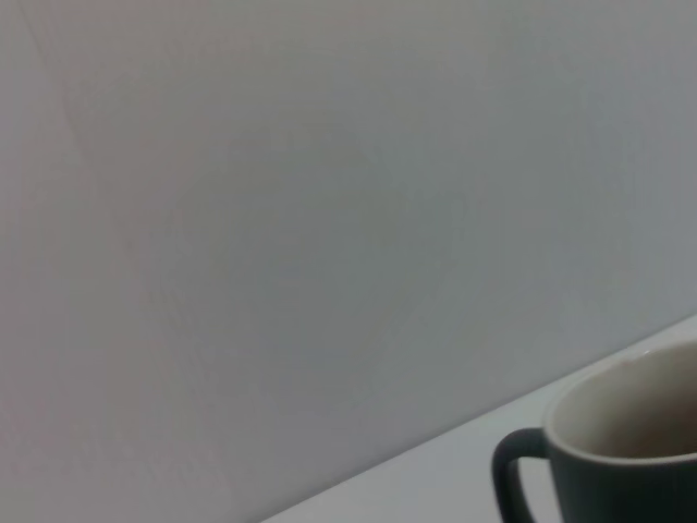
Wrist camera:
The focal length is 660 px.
The estimated depth of the point at (87, 220) from the camera is 16.0 inches.
Between the point at (107, 184) and the point at (618, 109), the nearer to the camera turns out to be the point at (107, 184).
The estimated distance from the point at (542, 484) to the point at (618, 109) is 10.8 inches.
Comparing the point at (542, 484) with the point at (583, 155), the object at greater depth is the point at (583, 155).
From the viewpoint of this photo, the point at (399, 500) is 16.7 inches away.
